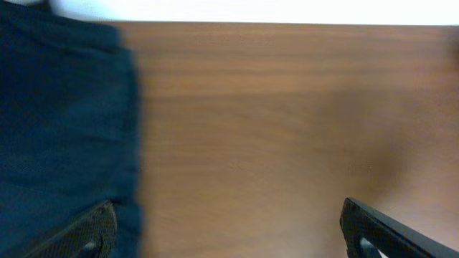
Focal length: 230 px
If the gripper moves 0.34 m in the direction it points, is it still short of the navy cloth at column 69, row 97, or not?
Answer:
no
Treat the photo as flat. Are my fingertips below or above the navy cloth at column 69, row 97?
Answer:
below
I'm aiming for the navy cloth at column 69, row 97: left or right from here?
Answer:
left
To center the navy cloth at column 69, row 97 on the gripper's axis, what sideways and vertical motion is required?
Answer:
0.221 m to the left, 0.028 m down
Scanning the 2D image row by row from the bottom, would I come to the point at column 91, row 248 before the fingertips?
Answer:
yes
